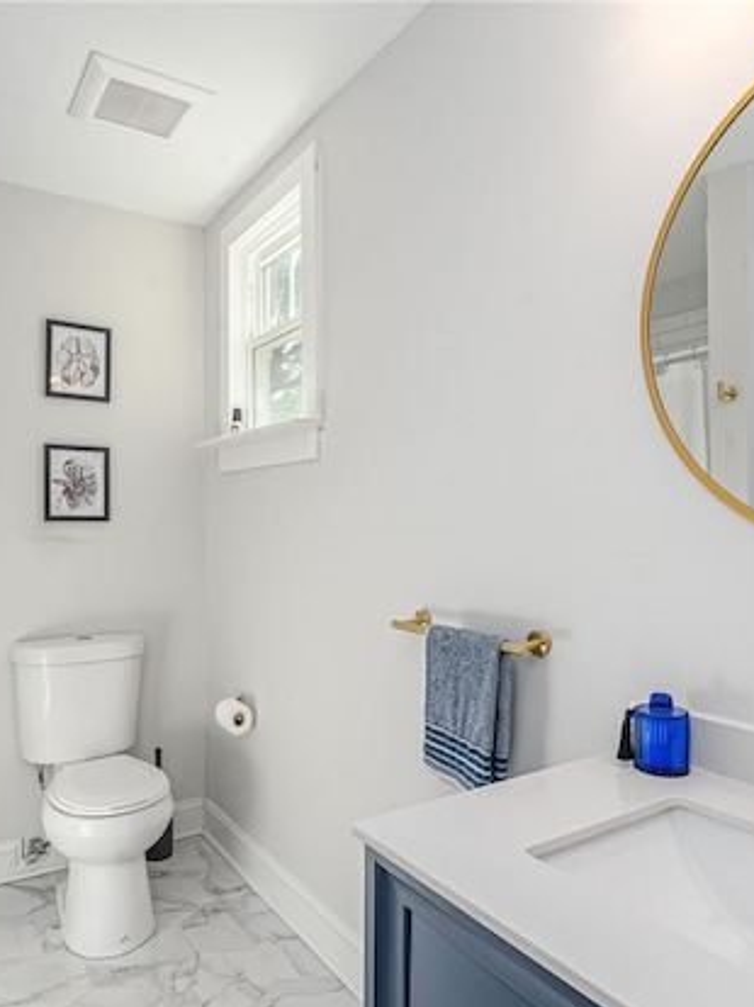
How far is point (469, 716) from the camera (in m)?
1.420
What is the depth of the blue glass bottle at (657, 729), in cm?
107.9
